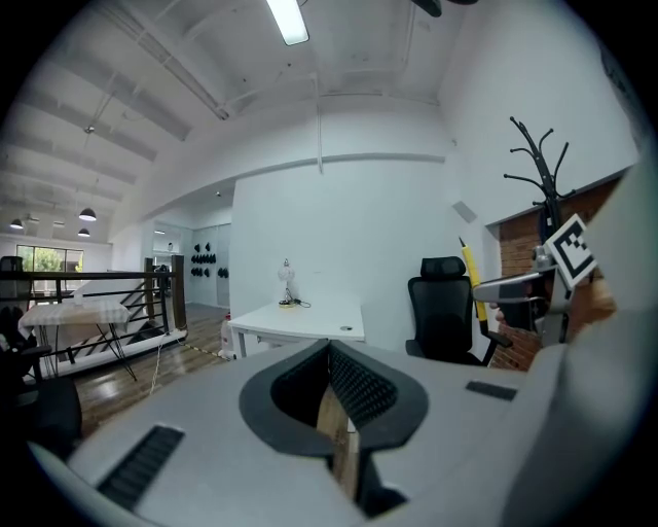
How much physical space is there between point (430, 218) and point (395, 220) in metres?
0.338

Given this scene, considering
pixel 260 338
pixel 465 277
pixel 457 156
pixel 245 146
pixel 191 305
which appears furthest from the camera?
pixel 191 305

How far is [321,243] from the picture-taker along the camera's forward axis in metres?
1.384

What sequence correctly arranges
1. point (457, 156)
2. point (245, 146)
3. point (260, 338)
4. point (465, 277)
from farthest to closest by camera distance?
point (245, 146) → point (457, 156) → point (465, 277) → point (260, 338)

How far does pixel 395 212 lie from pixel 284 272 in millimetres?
1087

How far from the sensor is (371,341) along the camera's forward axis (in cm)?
128.4

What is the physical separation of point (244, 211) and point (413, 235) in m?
1.737

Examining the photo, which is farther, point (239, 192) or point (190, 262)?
point (190, 262)

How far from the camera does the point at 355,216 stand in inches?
52.85

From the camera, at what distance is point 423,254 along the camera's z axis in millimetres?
1241

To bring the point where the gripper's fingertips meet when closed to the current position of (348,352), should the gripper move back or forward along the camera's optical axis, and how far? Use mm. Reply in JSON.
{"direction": "back", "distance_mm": 24}

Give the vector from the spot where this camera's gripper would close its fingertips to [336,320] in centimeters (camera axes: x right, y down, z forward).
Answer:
(4.2, 31.3, 84.1)

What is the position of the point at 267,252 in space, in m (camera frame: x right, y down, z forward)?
(-0.602, -0.102, 1.469)

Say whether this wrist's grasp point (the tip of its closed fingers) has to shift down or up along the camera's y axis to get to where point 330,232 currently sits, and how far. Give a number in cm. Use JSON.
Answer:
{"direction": "up", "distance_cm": 33.2}

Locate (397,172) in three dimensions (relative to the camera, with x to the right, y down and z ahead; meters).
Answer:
(0.656, -0.869, 1.292)

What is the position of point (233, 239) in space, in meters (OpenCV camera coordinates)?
(-1.049, -0.263, 1.551)

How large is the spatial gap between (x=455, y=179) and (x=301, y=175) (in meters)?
1.573

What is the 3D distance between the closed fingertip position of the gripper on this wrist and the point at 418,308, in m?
1.165

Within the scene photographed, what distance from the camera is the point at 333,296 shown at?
4.432 ft

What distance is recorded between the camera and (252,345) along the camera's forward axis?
4.643 ft

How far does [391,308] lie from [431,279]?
1.371 ft

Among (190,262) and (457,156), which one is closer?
(457,156)

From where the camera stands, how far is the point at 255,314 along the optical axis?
1041 mm

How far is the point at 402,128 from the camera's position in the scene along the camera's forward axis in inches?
48.95

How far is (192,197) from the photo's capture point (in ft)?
6.015

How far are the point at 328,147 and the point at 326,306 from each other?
155.0 cm

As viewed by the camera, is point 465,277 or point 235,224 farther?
point 235,224
